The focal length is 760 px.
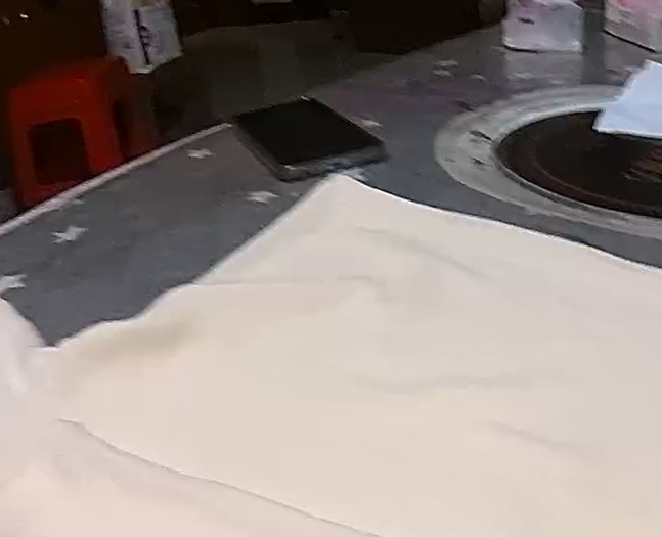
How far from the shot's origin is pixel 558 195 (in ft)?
1.458

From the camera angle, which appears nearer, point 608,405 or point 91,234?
point 608,405

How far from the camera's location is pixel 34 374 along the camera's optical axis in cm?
30.2

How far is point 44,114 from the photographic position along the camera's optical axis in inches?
78.05

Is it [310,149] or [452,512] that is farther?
[310,149]

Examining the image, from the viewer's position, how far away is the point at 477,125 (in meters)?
0.574

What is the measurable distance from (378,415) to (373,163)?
281 millimetres

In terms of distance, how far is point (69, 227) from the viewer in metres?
0.483

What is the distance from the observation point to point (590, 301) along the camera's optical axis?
314 mm

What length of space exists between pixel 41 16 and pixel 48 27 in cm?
4.1

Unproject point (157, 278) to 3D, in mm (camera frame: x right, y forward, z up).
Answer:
(-93, 399, -4)

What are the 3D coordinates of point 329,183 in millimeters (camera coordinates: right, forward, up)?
(-1, 435, 49)

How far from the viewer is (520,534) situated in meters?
0.207

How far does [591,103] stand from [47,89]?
1.719m

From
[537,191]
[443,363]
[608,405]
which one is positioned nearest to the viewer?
[608,405]

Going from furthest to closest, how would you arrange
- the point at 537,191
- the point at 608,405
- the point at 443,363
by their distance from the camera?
the point at 537,191, the point at 443,363, the point at 608,405

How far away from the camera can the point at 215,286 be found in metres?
0.345

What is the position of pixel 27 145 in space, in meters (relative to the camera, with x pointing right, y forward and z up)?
(-0.852, 2.000, 0.364)

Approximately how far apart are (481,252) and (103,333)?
180mm

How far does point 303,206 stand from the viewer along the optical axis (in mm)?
422

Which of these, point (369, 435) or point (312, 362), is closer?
point (369, 435)

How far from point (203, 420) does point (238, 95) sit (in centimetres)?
337.7

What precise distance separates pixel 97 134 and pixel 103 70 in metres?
0.193
